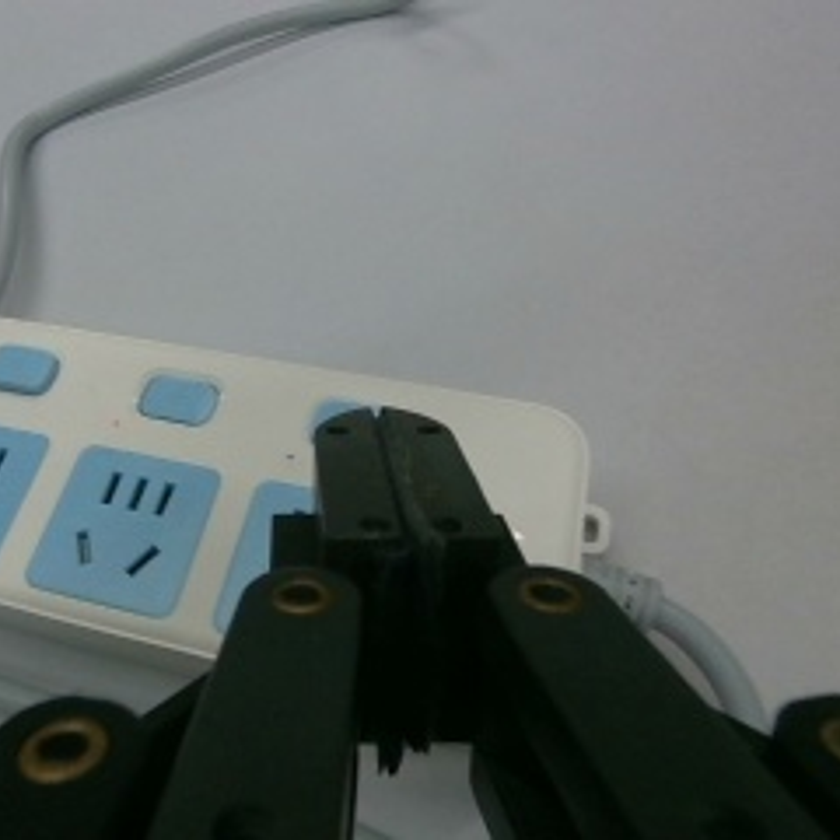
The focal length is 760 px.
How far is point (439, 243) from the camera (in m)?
0.235
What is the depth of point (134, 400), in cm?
17.9
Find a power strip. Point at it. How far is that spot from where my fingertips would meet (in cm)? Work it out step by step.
Where the fingertips would meet: pixel (380, 471), depth ~ 11.4 cm
Power strip: pixel (82, 463), depth ~ 17.0 cm
Ahead = object depth - fingertip depth = 17.0 - 11.4 = 5.6 cm
Right of the fingertips ~ -6.2 cm
Down from the fingertips ~ 0.2 cm
Total distance = sqrt(ahead**2 + right**2 + down**2) = sqrt(5.6**2 + (-6.2)**2 + 0.2**2) = 8.4 cm
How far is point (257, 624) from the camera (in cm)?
6.7
